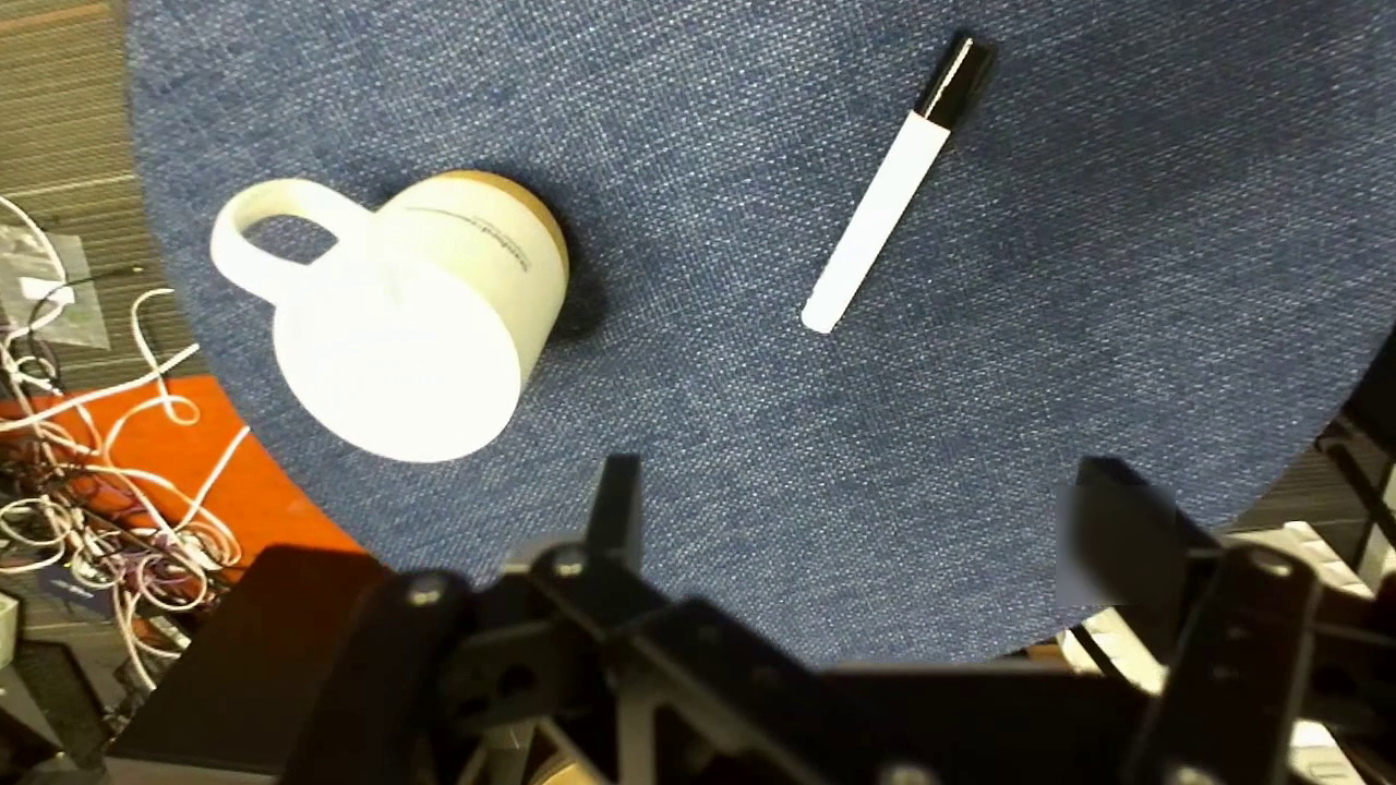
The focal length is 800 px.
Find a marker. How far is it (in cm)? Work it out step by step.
Location: (893, 184)
Opposite edges: (809, 327), (977, 44)
Apparent size = √((977 - 809)² + (327 - 44)²) = 329 px
Real size ≈ 13.5 cm
Depth = focal length × real size / apparent size = 800 × 13.5 / 329 = 32.8 cm
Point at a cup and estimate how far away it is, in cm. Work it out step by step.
Location: (404, 316)
Opposite edges: (272, 325), (560, 311)
Apparent size = √((560 - 272)² + (325 - 311)²) = 288 px
Real size ≈ 10.5 cm
Depth = focal length × real size / apparent size = 800 × 10.5 / 288 = 29.2 cm
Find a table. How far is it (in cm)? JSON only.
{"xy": [786, 468], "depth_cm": 44.2}
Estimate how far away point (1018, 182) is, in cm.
35.0
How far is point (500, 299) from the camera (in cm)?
28.1
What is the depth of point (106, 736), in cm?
193.4
